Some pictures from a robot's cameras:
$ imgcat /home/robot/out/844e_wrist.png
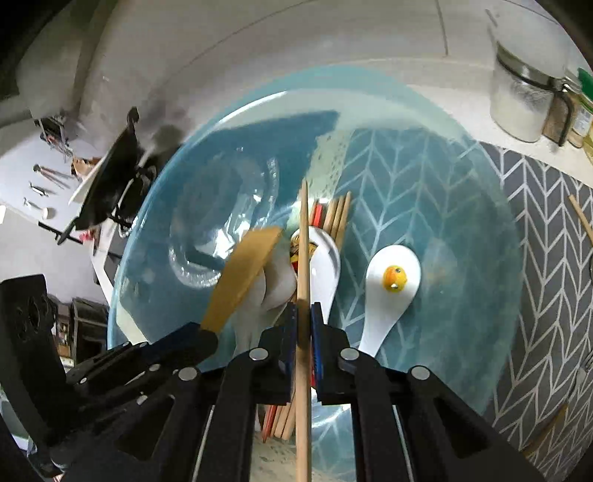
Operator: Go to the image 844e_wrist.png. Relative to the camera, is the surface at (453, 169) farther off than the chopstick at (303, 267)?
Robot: Yep
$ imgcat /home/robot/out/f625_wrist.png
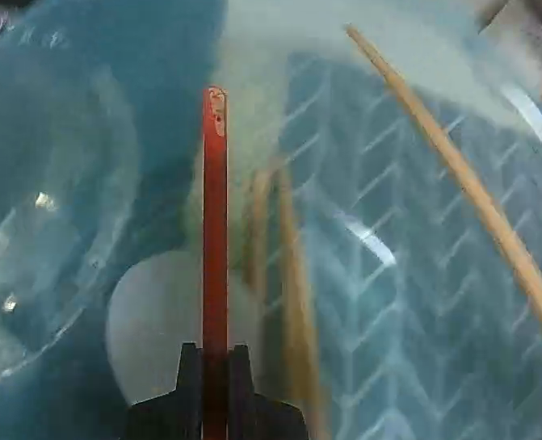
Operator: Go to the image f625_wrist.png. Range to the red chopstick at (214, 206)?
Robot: Roughly 14.0cm
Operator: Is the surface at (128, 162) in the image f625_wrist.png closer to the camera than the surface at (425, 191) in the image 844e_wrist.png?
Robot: Nope
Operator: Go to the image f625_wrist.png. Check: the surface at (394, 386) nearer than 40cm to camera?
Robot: Yep
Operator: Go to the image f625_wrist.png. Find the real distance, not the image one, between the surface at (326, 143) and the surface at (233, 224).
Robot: Roughly 7.7cm
